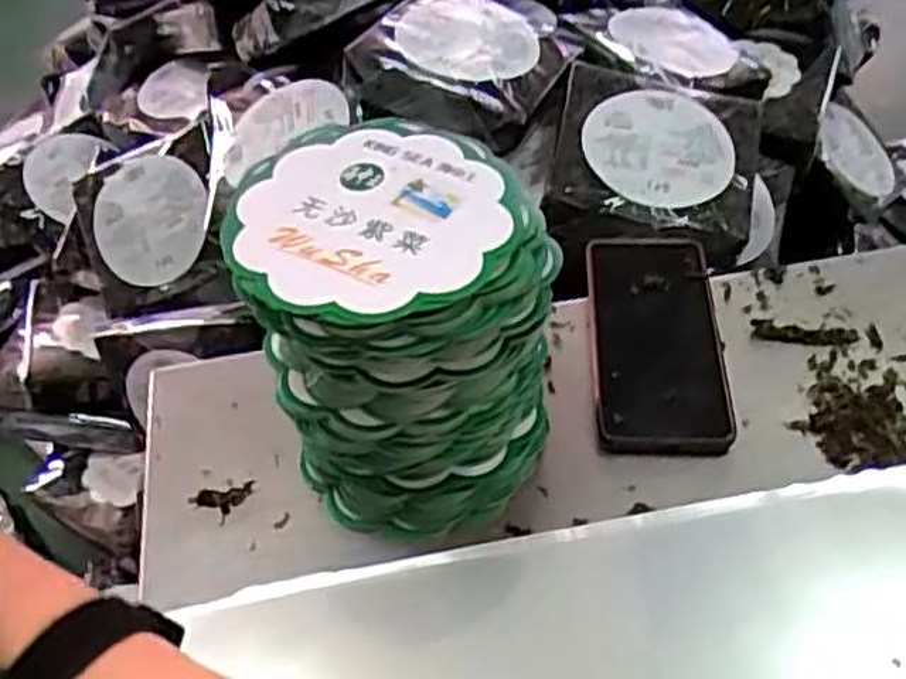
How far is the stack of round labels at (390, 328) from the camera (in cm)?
49.7
